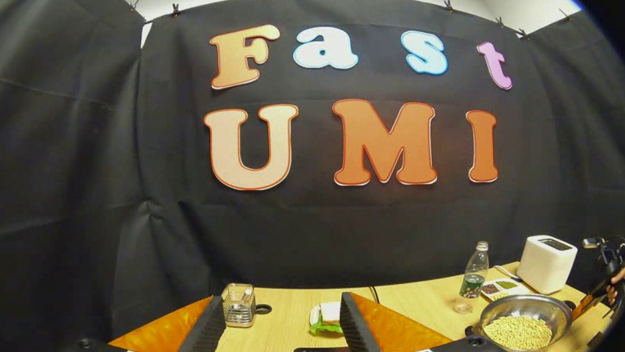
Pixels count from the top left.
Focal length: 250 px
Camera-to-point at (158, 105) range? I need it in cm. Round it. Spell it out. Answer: Seventy-three centimetres
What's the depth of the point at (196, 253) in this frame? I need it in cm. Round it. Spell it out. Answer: Seventy-seven centimetres
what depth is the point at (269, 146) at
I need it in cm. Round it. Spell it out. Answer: Seventy-five centimetres
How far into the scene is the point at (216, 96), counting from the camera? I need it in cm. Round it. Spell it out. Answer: Seventy-five centimetres
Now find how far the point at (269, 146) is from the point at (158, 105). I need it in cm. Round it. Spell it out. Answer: Forty-four centimetres
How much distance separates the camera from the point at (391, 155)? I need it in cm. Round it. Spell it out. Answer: Seventy-four centimetres
